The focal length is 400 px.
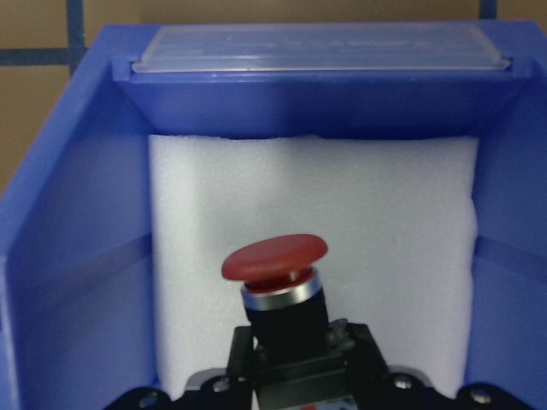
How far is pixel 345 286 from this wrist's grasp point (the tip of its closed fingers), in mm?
63

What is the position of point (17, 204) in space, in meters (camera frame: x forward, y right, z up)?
(0.121, -0.079, 0.001)

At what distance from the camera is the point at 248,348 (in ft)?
0.452

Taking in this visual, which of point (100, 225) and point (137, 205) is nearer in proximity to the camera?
point (100, 225)

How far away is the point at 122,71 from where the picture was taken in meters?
0.170

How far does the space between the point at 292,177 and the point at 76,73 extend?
0.360ft

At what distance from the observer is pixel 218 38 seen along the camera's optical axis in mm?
180

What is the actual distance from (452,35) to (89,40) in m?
0.198

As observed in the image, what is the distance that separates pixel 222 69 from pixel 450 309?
17.0 cm

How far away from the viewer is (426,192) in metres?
0.208

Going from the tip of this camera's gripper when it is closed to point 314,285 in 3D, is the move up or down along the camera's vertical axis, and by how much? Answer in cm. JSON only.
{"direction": "up", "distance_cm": 2.9}

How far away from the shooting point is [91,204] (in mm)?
156

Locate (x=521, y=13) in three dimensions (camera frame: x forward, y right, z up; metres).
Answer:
(0.224, 0.140, 0.110)

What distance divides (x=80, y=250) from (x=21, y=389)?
50 mm

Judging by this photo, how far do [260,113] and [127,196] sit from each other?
0.075 meters

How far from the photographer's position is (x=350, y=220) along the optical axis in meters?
0.212

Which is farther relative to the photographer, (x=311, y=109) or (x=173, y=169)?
(x=173, y=169)

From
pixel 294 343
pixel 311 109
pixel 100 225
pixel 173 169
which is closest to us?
pixel 294 343

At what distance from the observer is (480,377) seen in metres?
0.204

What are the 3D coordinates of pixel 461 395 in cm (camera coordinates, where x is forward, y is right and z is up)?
(10.4, 4.9, -5.0)

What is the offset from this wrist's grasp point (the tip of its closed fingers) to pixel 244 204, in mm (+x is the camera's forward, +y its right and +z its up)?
(52, -29, 59)

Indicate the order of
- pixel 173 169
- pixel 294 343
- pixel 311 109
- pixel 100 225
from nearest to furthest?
pixel 294 343
pixel 100 225
pixel 311 109
pixel 173 169

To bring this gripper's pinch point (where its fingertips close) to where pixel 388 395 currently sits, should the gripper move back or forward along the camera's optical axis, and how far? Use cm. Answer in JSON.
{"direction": "back", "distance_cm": 5.4}

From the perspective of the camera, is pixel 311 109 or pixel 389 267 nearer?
pixel 311 109

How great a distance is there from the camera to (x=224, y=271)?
14.8cm

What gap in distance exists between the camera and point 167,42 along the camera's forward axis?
17.9cm

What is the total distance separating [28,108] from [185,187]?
0.114m
